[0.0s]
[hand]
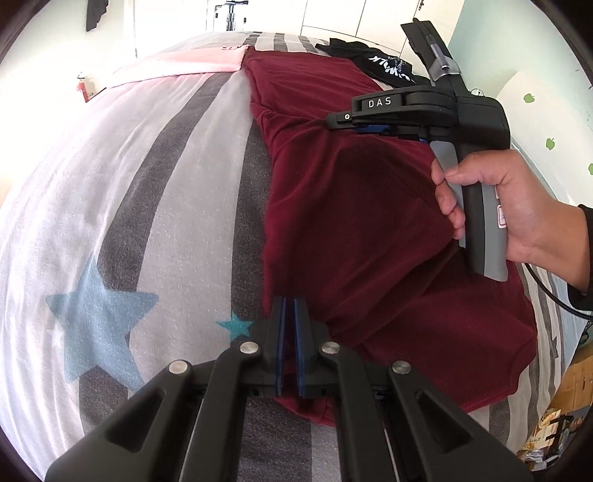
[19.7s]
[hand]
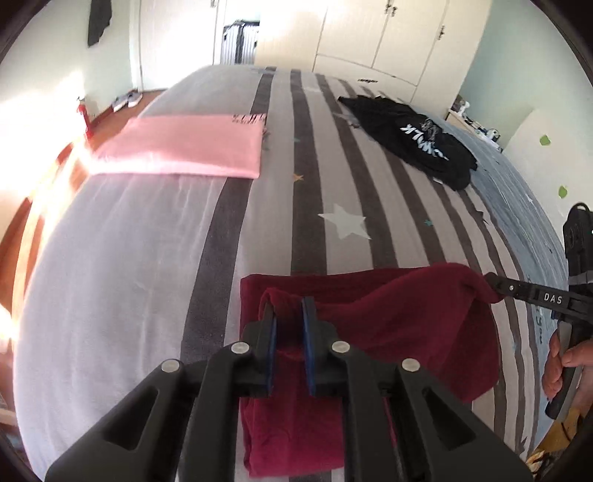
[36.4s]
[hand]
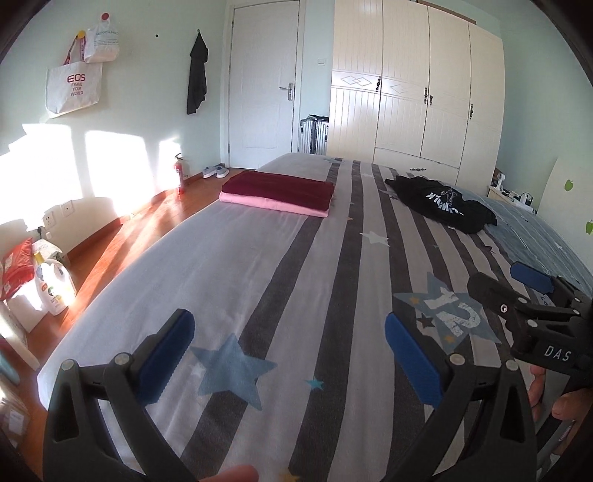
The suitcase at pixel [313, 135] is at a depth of one hundred eighty-one centimetres.
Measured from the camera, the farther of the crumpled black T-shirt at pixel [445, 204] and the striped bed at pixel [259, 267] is the crumpled black T-shirt.
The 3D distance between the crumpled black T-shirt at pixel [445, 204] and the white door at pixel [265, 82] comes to two hundred twenty-four centimetres.
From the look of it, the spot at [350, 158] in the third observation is one hundred seventy-two centimetres from the camera.
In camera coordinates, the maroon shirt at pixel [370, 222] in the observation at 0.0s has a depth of sixteen centimetres.
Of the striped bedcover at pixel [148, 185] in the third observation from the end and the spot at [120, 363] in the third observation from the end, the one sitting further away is the striped bedcover at pixel [148, 185] in the third observation from the end.
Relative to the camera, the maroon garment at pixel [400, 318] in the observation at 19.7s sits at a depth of nineteen centimetres.
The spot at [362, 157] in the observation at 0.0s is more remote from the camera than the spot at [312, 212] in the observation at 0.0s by three centimetres.
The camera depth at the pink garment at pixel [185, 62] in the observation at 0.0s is twenty-nine centimetres.
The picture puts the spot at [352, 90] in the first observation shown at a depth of thirty-one centimetres.
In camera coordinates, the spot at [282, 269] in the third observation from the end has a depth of thirteen centimetres.
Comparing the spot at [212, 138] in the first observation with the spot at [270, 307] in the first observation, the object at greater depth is the spot at [212, 138] in the first observation.
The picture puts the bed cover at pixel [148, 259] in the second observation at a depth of twenty-two centimetres.
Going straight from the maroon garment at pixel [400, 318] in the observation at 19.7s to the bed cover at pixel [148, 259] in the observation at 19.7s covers twenty-seven centimetres.
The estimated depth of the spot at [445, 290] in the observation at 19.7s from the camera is twenty-one centimetres.
